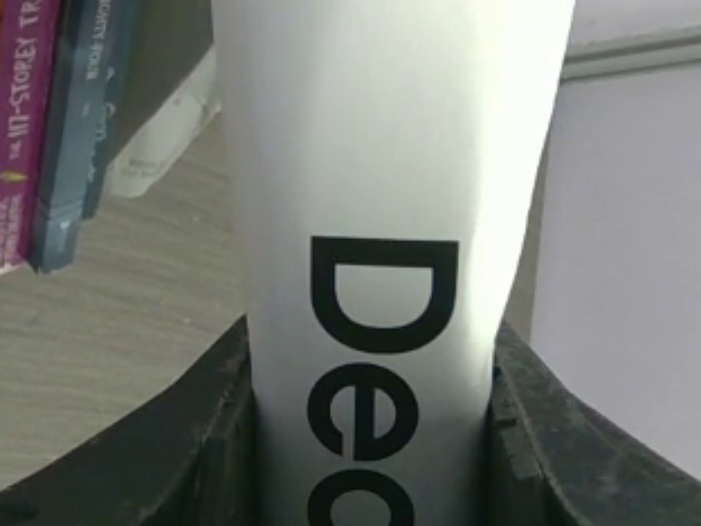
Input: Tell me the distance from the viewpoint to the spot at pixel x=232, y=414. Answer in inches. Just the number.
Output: 4.2
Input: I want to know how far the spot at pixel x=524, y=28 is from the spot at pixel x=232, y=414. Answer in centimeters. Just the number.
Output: 5.1
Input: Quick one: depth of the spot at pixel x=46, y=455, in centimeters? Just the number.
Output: 53.4
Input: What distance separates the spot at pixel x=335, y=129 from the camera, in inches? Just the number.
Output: 3.7
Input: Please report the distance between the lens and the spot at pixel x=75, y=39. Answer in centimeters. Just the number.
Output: 31.1
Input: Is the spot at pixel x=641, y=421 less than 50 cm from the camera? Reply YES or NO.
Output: NO.
